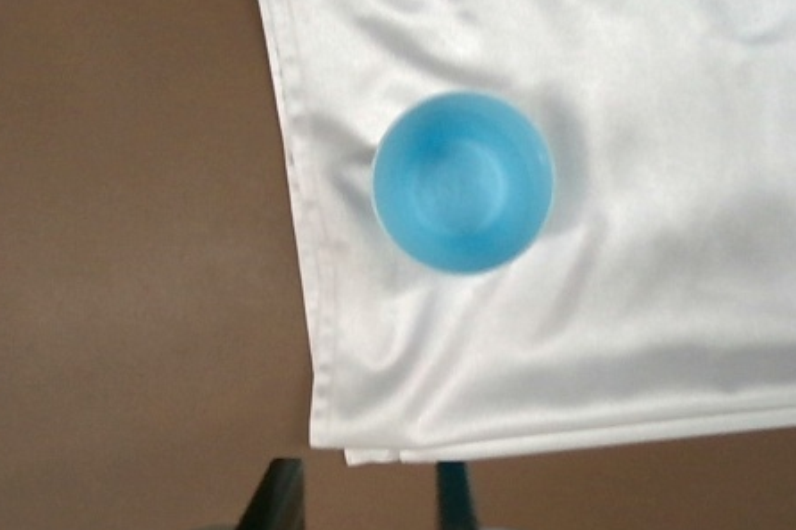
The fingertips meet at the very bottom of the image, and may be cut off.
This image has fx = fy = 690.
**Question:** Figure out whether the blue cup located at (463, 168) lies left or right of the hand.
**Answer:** Aligning the TCP with the blue cup located at (463, 168) requires a shift to the right.

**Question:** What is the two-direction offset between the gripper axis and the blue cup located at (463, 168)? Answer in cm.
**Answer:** Aligning the claw with the blue cup located at (463, 168) in the gripper's frame takes 4 centimeters to the right and 9 centimeters up.

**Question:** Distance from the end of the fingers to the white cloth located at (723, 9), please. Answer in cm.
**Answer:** Right now, the white cloth located at (723, 9) is 32 centimeters from the gripper tips.

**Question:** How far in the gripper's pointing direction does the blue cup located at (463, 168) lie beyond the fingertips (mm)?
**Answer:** The fingertips would draw level with the blue cup located at (463, 168) after a forward move of 208 millimeters.

